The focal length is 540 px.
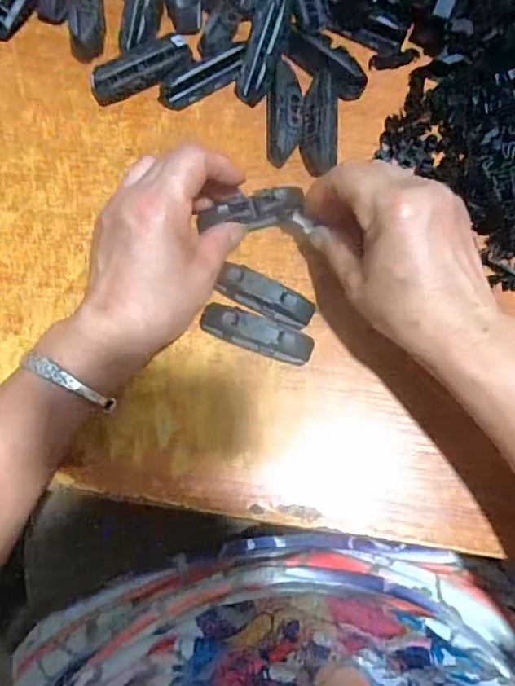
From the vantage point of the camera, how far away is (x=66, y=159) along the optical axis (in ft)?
1.246

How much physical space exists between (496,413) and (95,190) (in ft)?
0.957

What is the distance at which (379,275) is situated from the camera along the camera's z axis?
0.279 m

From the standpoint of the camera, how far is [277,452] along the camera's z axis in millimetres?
342

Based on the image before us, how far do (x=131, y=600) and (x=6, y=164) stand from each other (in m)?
0.323

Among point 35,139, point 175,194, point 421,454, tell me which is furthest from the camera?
point 35,139

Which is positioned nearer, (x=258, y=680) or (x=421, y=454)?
(x=258, y=680)

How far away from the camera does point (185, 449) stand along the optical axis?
13.43 inches

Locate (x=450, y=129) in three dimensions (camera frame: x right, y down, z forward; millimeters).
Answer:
(133, -147, 371)

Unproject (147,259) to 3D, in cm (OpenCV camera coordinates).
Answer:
(-6.0, -4.5, 29.2)

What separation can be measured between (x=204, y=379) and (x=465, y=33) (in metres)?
0.293

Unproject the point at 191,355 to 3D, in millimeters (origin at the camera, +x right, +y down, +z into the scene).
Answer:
(-43, 8, 353)

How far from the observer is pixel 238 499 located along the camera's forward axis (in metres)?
0.336

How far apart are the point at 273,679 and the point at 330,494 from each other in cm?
10.9

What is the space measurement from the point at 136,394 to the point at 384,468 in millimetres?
164

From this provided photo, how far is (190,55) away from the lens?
1.270ft

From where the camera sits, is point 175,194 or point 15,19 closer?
point 175,194

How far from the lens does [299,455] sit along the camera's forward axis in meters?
0.343

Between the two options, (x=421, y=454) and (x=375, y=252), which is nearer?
(x=375, y=252)

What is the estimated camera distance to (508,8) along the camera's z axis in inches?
13.80

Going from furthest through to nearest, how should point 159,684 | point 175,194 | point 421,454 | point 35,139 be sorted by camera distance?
point 35,139 > point 421,454 > point 175,194 > point 159,684

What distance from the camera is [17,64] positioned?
0.394 metres

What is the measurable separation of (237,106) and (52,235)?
0.526ft
